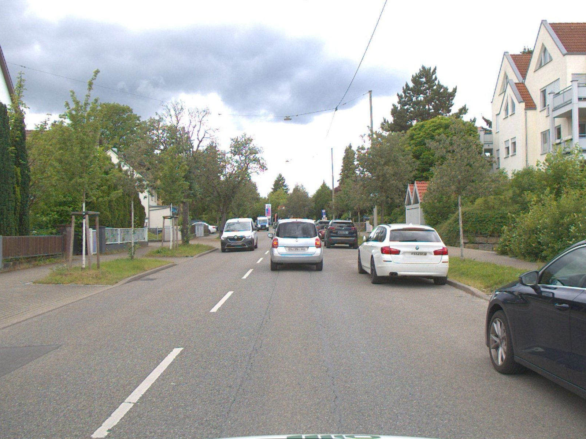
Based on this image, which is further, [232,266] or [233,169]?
[233,169]

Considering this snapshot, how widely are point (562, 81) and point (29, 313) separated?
111 ft

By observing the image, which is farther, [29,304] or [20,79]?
[20,79]

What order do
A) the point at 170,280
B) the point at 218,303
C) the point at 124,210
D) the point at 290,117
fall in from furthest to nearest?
the point at 290,117, the point at 124,210, the point at 170,280, the point at 218,303

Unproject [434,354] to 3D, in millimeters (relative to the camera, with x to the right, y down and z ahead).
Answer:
(1659, 1507, 6885)

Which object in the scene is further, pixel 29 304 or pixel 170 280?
pixel 170 280

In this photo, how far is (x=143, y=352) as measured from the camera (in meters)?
7.27

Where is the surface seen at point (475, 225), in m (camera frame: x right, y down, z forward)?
(10.07, 0.34, 32.49)

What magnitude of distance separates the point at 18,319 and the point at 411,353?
7050 millimetres

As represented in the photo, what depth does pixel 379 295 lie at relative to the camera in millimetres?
12483

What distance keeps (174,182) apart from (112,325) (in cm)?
2056

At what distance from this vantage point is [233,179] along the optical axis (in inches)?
2078

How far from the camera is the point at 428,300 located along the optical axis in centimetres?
1170

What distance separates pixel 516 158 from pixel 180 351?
37546mm

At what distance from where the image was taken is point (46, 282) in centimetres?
1592

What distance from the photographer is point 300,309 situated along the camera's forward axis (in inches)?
409

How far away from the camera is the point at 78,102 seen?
56.3 feet

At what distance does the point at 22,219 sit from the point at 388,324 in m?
16.6

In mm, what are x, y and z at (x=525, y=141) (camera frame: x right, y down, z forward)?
(15569, -4969, 39337)

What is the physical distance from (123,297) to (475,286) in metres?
8.10

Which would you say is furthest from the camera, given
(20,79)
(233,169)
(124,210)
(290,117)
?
(233,169)

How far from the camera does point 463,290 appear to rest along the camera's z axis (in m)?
13.6

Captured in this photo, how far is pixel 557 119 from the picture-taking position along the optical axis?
36.3 metres
